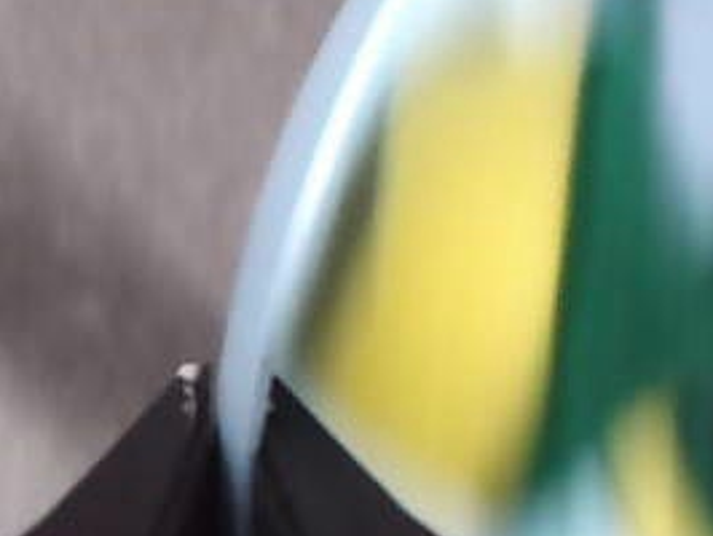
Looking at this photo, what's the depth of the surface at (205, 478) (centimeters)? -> Roughly 11.2 centimeters
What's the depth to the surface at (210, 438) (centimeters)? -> Roughly 11.6 centimeters
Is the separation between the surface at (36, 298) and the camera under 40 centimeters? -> Yes
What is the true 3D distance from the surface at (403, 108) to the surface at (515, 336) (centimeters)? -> Roughly 3.9 centimeters
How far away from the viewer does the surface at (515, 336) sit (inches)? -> Roughly 6.8 inches
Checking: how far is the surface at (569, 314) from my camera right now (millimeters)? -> Roughly 178 millimeters
